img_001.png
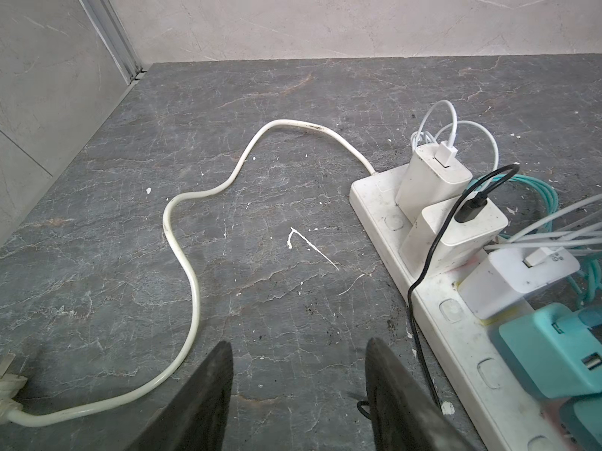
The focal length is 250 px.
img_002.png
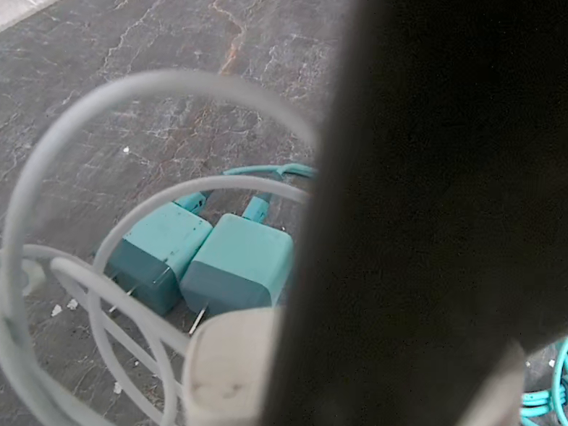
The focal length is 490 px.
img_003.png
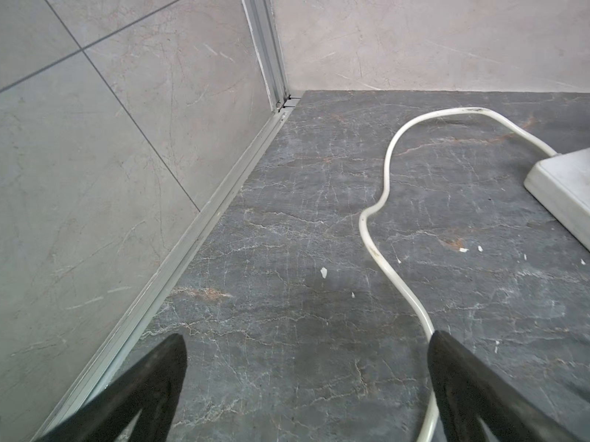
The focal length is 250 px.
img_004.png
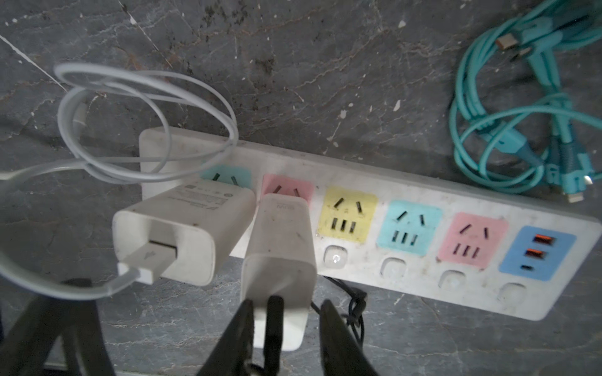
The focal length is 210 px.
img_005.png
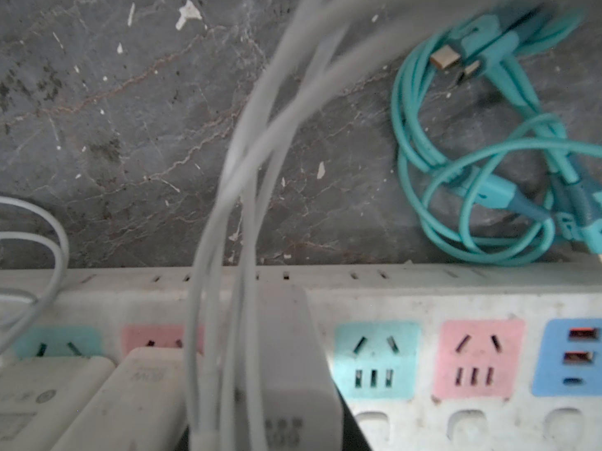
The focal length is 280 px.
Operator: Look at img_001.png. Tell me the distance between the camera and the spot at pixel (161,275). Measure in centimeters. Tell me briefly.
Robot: The camera is 26.7cm from the spot at pixel (161,275).
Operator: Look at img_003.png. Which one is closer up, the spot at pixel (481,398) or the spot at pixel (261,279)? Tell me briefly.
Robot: The spot at pixel (481,398).
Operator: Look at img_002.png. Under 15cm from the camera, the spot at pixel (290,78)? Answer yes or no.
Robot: no
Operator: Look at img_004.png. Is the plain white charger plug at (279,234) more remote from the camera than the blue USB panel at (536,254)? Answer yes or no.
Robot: no
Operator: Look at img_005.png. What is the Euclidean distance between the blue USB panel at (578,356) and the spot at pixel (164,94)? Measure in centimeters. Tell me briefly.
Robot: roughly 20.3cm
